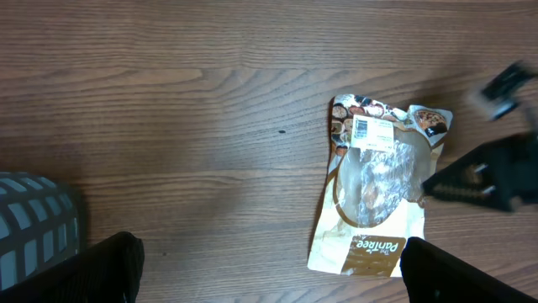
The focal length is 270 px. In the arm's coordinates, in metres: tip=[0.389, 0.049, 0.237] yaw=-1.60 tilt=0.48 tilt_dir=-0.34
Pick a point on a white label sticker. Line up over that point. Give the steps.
White label sticker: pixel (372, 135)
Going straight down, the gripper lands at: (238, 178)
Error right in the picture ≈ 0.176 m
Error up in the picture ≈ 0.055 m
Picture right, in the arm's axes = (cos(yaw), sin(yaw)) = (cos(-1.60), sin(-1.60)) = (-0.029, -1.000)
Picture up, in the arm's axes = (-sin(yaw), cos(yaw)) = (1.000, -0.029)
Move = error right · picture right + error up · picture up = 0.176 · (-0.029, -1.000) + 0.055 · (1.000, -0.029) = (0.050, -0.178) m
New position = tip + move = (0.389, 0.049) + (0.050, -0.178) = (0.439, -0.129) m
Distance to move = √(0.050² + (-0.178)²) = 0.185 m
Lined up to begin with (within 0.02 m)? 0.185 ≥ 0.02, so no
